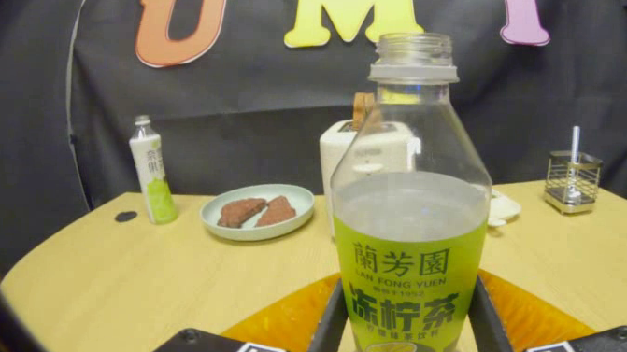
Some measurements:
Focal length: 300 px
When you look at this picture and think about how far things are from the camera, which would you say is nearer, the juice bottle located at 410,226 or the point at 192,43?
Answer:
The juice bottle located at 410,226, I think.
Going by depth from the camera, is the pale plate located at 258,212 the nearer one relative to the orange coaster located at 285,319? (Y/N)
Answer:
N.
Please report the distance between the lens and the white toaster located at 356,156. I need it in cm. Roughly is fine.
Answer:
The depth is 10 centimeters.
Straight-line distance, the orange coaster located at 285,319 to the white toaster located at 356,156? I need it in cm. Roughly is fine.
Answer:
Roughly 8 centimeters in a straight line.
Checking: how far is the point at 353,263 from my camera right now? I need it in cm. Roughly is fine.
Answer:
Estimated at 10 centimeters.
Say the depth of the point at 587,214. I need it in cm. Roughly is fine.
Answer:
Looks like 34 centimeters.
